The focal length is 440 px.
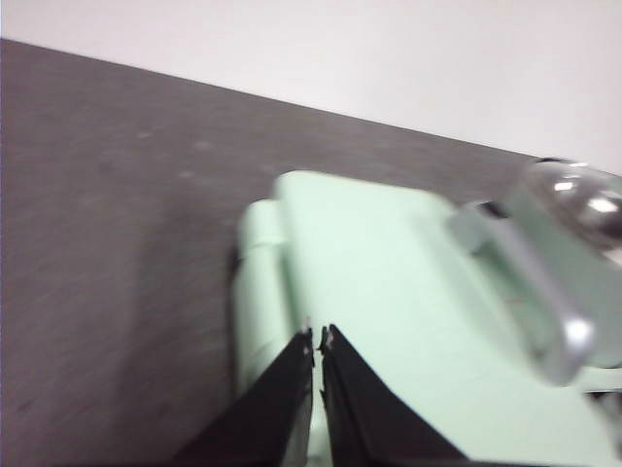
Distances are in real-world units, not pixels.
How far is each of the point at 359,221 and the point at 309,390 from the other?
0.229 metres

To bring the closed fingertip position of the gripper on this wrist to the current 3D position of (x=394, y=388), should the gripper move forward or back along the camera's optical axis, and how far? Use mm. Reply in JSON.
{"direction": "forward", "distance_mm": 93}

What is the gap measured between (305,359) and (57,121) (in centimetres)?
48.1

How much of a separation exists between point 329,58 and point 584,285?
1.699 ft

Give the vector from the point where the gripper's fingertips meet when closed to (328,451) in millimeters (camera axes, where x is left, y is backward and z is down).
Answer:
(-4, -80, 70)

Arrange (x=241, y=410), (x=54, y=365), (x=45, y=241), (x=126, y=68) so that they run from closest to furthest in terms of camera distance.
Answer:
1. (x=241, y=410)
2. (x=54, y=365)
3. (x=45, y=241)
4. (x=126, y=68)

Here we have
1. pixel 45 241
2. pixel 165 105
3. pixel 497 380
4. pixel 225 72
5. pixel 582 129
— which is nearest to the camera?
pixel 497 380

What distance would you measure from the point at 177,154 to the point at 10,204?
0.177 meters

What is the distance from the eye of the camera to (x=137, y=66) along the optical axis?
2.082ft

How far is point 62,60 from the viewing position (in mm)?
583

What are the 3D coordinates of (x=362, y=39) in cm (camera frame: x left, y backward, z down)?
(-6.7, -68.0, -29.8)

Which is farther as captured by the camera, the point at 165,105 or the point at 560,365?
the point at 165,105

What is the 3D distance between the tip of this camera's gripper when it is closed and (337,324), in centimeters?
11.8

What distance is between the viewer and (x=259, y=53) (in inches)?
26.01

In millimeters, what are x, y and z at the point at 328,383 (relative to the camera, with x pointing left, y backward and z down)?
(-3, -107, 36)

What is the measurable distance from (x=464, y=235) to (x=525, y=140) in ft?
2.160

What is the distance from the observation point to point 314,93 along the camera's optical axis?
2.364 feet

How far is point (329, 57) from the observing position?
68.7 centimetres

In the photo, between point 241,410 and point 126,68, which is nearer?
point 241,410

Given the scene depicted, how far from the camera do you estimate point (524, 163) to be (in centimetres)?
85.6

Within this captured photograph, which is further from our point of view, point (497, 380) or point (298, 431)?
point (497, 380)

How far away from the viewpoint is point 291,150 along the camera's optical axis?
1.927 ft

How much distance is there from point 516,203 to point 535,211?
0.090 ft

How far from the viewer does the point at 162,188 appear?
0.433 m

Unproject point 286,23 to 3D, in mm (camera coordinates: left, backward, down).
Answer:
(46, -642, -304)

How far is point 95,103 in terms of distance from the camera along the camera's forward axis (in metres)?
0.521

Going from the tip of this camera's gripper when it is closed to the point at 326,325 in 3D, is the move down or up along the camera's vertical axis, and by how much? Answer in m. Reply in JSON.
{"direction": "down", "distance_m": 0.020}
